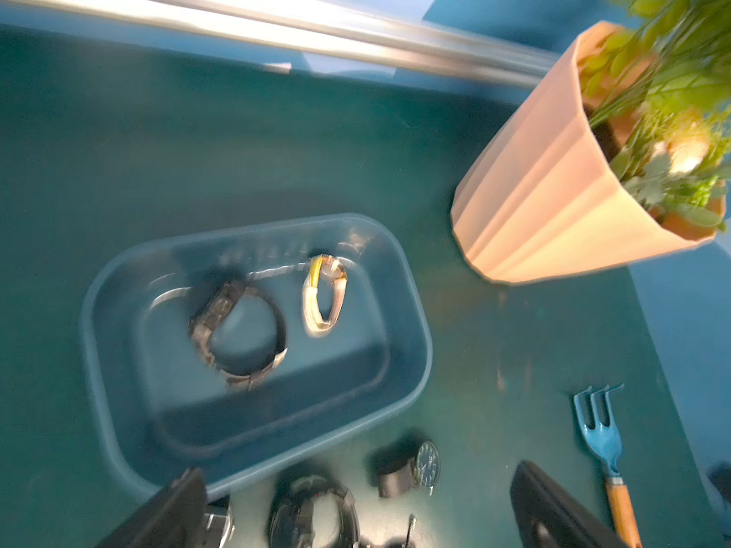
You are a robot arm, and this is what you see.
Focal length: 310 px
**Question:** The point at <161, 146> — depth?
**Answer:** It's 11.3 in away.

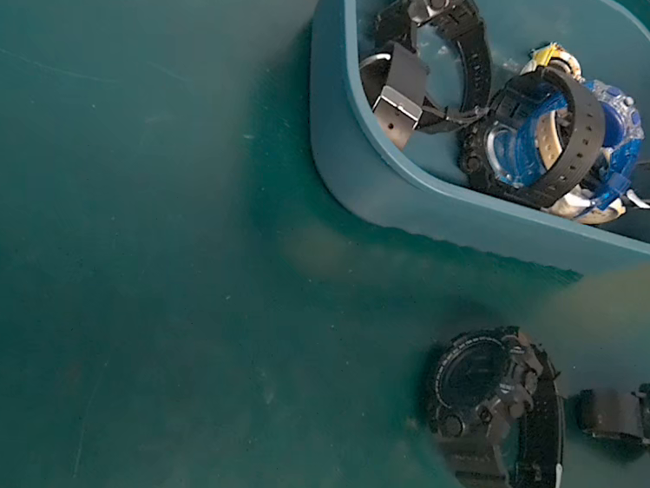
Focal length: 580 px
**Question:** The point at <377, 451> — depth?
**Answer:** It's 10.3 in away.

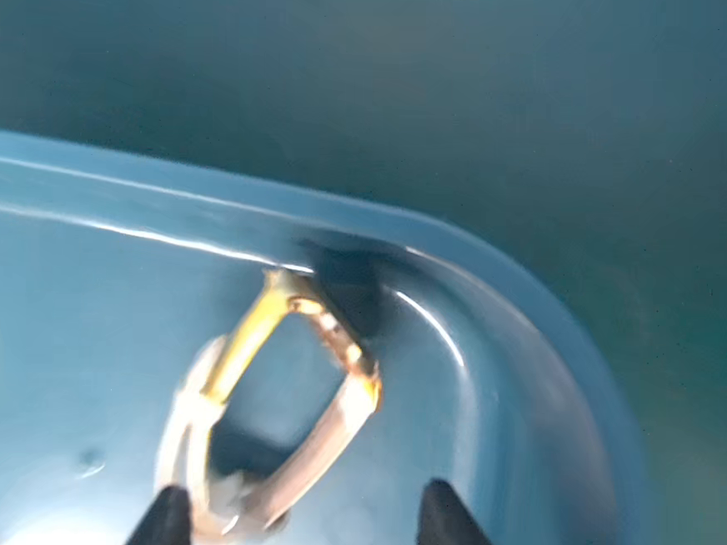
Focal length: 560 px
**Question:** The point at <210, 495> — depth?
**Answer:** It's 6.2 in away.

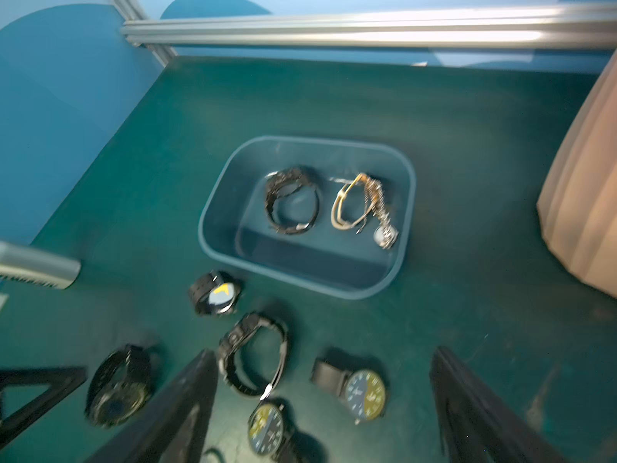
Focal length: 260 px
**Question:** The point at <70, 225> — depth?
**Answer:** It's 20.0 in away.

